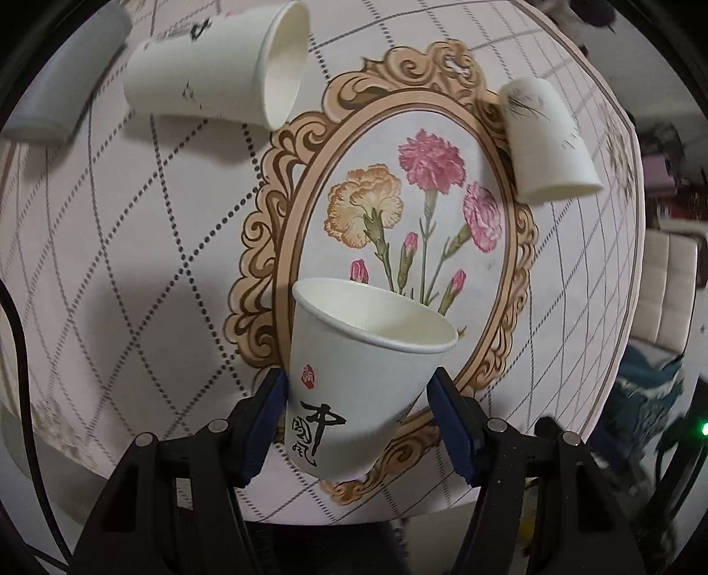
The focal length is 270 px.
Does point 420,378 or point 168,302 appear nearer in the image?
point 420,378

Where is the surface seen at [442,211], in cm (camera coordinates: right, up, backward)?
(5.6, 5.7, -16.2)

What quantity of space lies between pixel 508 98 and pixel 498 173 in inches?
2.42

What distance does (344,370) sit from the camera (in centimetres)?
8.8

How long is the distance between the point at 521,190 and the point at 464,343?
11.9 cm

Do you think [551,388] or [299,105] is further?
[551,388]

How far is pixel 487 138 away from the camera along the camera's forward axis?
0.528 feet

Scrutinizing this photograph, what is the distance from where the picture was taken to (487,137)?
0.527 feet

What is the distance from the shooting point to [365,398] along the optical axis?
91 mm

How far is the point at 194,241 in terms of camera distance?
0.432ft

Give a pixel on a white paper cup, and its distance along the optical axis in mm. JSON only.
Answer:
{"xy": [354, 376], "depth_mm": 88}

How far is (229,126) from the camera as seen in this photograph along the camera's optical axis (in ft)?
0.400

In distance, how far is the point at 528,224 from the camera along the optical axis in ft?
0.603

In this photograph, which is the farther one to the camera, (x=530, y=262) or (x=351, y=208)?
(x=530, y=262)

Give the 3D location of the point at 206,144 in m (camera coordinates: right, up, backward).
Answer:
(-0.086, 0.090, -0.121)

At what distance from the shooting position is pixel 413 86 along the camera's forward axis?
140mm

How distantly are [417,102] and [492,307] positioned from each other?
6.22 inches

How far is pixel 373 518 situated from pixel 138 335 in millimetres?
263

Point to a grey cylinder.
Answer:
(57,89)
